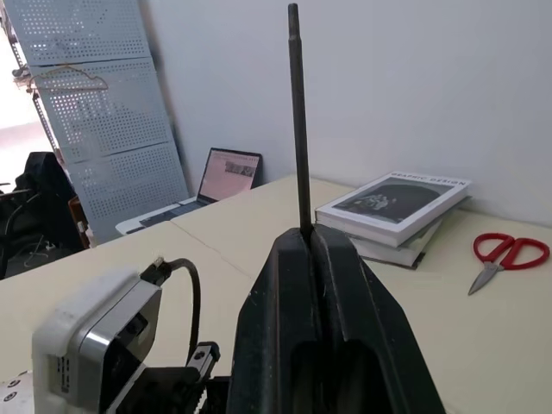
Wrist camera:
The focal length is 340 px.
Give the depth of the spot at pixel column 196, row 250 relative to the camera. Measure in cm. 62.2
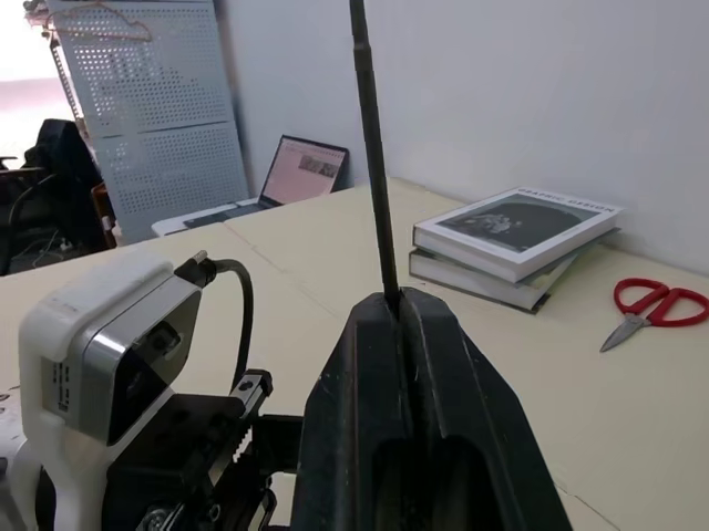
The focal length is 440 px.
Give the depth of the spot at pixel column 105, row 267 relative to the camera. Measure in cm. 13.2
